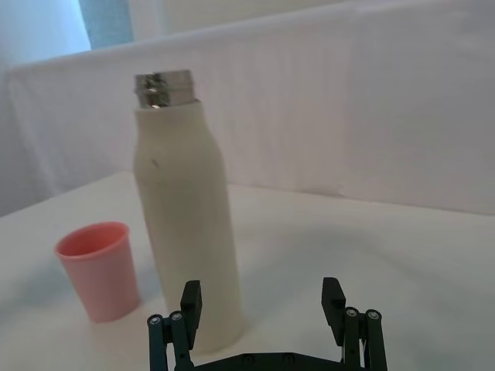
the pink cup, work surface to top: 8 centimetres
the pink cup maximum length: 10 centimetres
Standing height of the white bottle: 22 centimetres
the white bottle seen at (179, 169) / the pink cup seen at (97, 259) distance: 14 centimetres
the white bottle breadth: 6 centimetres
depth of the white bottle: 20 centimetres
